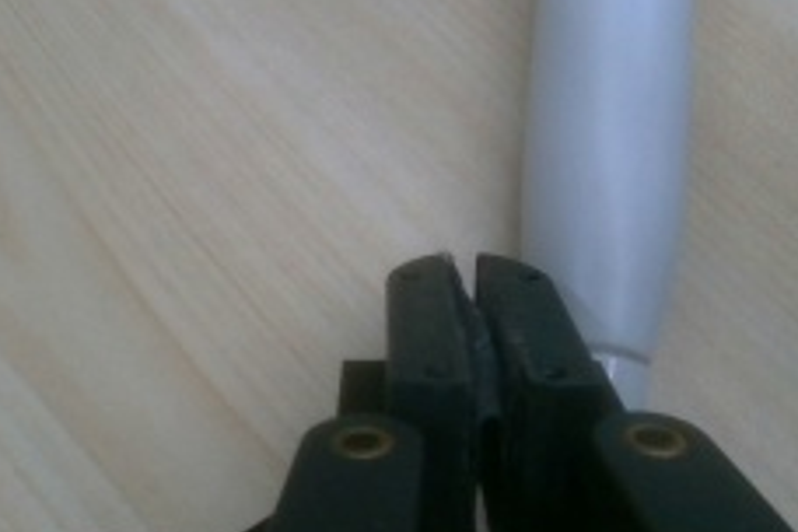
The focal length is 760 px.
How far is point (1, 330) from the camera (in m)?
0.122
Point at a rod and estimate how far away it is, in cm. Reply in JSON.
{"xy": [610, 71], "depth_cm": 12.0}
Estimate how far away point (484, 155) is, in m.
0.133
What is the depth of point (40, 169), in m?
0.130
